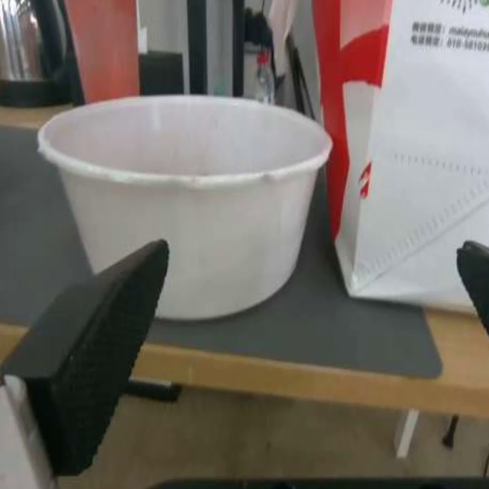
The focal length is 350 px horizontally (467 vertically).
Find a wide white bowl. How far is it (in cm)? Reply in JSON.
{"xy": [193, 166], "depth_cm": 40.0}
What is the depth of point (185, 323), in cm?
23.5
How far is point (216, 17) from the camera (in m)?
1.112
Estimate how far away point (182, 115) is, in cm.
38.9
